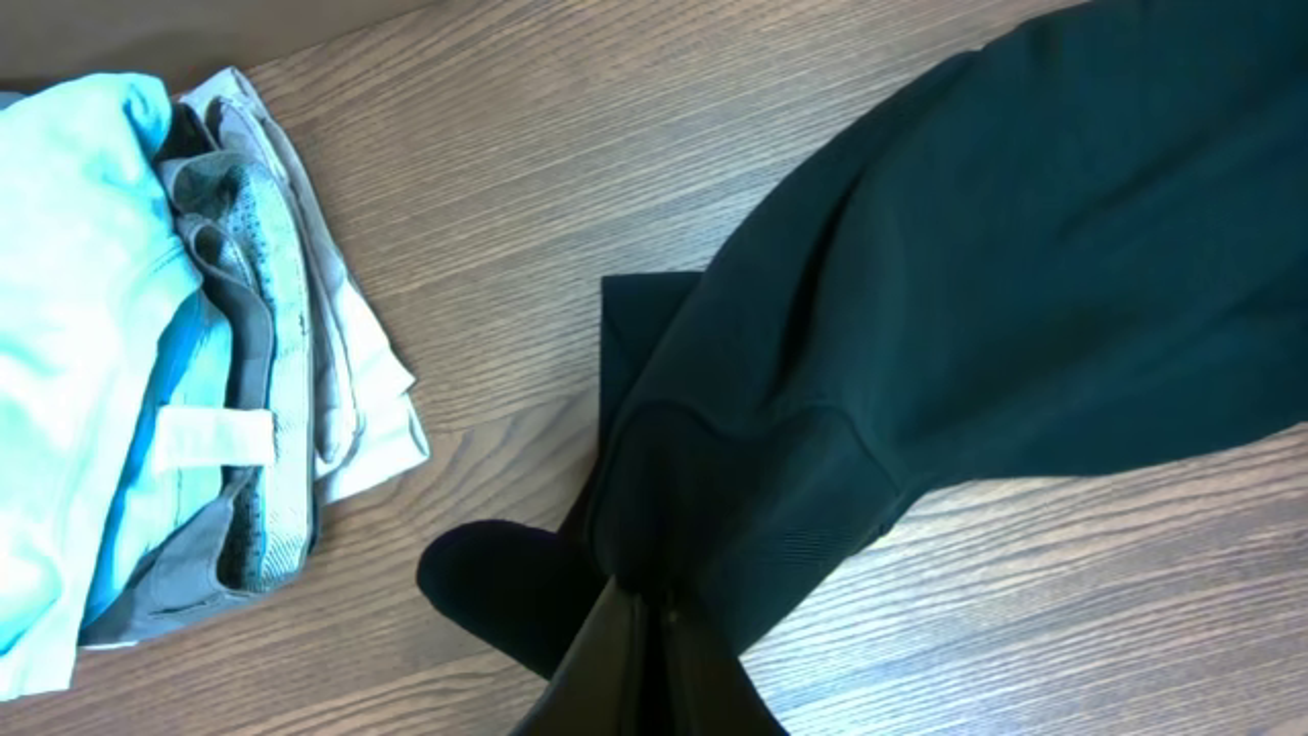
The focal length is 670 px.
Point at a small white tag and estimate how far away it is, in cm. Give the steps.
Position in the image: (207, 436)
Opposite edges: (213, 407), (213, 465)
Size in pixels = 465 - 407 = 58 px
Physical size ≈ 2.6 cm
Depth = focal length * physical size / size in pixels = 670 * 2.6 / 58 = 30.0 cm
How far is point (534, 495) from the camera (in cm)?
37.9
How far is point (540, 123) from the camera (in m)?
0.394
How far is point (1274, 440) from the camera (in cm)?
36.3
